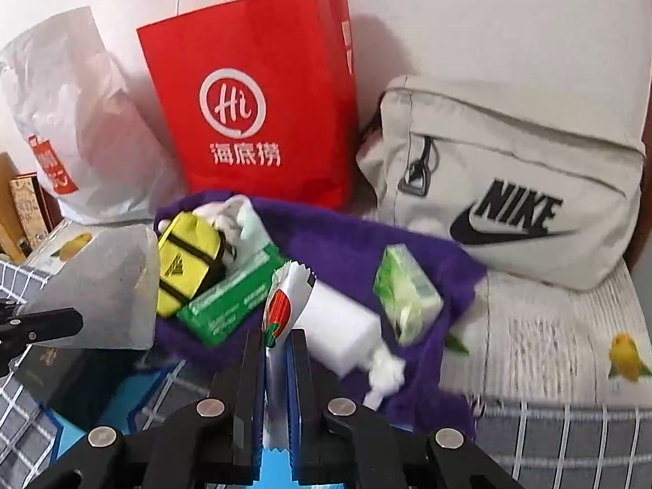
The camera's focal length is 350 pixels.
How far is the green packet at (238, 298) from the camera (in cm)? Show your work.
Physical span ≈ 4.5 cm
Endpoints: (223, 279), (250, 314)
Span in pixels = √((250 − 223)² + (314 − 279)²) = 44 px
Distance = focal length × physical span ÷ span in pixels = 350 × 4.5 ÷ 44 = 35.8 cm
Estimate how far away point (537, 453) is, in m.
0.171
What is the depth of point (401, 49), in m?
0.370
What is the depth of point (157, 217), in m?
0.417
